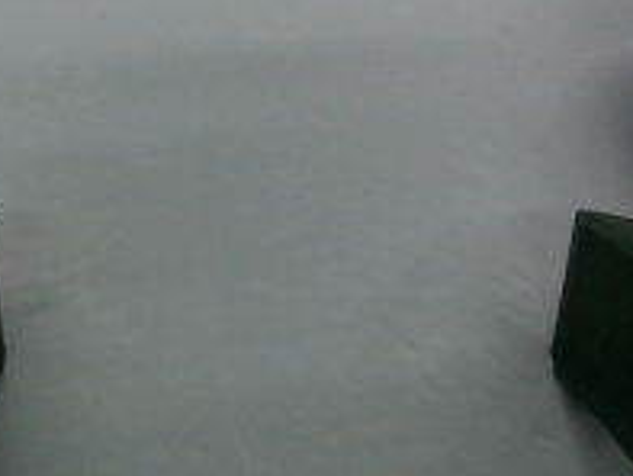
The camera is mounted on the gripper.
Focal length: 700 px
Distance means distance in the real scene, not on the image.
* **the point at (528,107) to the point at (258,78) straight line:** 4.8 cm
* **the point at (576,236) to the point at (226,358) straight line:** 5.0 cm
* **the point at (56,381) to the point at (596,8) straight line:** 12.0 cm
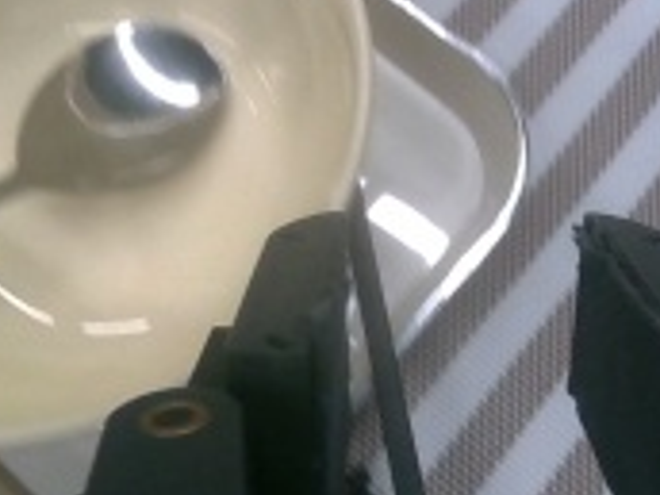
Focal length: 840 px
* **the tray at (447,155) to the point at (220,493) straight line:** 15.3 cm
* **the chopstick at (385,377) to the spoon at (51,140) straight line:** 8.7 cm
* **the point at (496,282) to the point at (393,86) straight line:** 5.6 cm
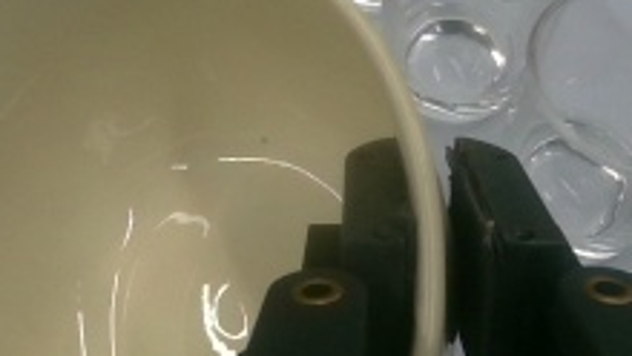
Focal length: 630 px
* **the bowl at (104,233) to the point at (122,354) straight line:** 3.1 cm
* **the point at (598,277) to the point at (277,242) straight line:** 9.8 cm
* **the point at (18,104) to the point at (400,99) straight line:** 10.1 cm
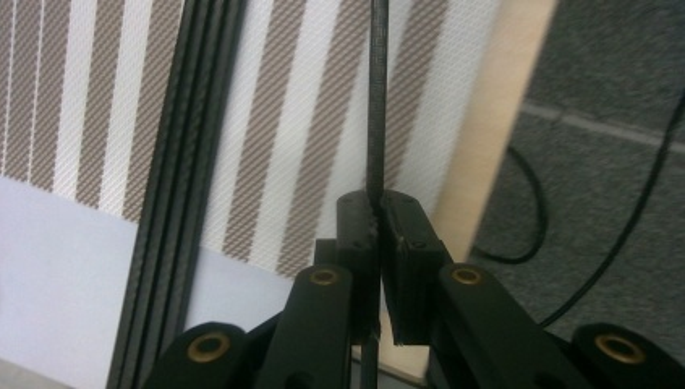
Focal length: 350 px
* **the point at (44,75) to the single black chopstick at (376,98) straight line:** 13.5 cm
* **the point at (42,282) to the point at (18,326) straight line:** 2.8 cm
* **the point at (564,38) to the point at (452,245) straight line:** 73.6 cm
